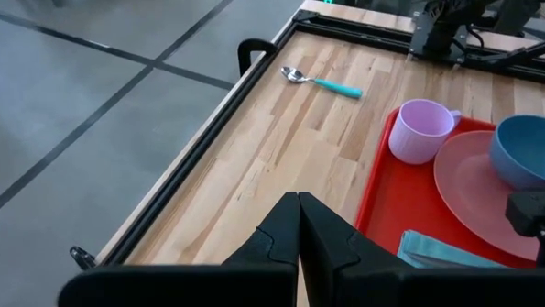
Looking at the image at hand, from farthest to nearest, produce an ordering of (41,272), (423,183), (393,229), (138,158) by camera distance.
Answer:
(138,158) > (41,272) > (423,183) > (393,229)

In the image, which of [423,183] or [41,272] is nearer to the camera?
[423,183]

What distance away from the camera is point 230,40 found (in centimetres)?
230.9

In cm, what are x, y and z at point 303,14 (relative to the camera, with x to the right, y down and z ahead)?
(9.0, -40.0, 85.1)

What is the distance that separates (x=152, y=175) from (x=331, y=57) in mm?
1175

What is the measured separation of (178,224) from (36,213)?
1402 mm

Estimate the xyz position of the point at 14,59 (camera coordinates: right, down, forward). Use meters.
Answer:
(-1.951, -0.713, 2.232)

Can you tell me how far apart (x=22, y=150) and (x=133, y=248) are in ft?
5.697

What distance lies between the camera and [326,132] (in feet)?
1.955

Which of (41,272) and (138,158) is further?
(138,158)

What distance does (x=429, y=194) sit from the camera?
496 mm

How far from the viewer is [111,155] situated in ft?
5.399

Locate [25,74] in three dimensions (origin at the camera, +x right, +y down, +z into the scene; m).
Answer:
(-1.771, -0.564, 2.114)

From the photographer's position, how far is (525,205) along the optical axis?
1.085 feet

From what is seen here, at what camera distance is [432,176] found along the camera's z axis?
1.703 feet

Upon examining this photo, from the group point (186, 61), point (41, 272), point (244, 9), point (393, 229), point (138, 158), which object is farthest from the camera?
point (244, 9)

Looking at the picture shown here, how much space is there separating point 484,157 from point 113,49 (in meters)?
2.507

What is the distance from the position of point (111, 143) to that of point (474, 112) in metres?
1.735

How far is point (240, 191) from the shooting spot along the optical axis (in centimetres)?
51.8

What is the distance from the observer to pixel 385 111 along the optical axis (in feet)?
2.060

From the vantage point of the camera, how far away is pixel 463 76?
27.18 inches

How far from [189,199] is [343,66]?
1.581 ft

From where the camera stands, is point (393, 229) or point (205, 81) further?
point (205, 81)
